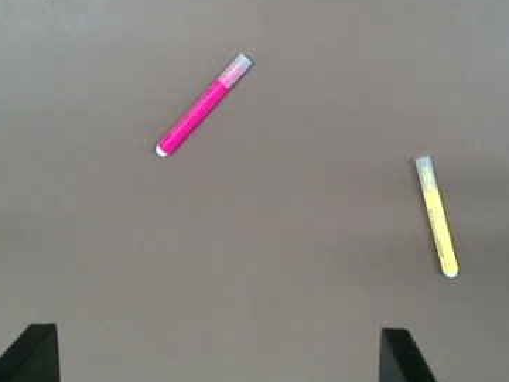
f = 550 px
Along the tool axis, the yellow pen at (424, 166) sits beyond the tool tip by 39.9 cm.
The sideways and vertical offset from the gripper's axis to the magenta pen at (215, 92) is 3.1 cm to the left and 6.3 cm up.
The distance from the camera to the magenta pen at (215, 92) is 55.3 cm.
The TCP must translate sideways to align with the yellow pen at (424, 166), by 18.3 cm to the right.
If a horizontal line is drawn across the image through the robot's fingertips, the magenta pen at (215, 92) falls above it.
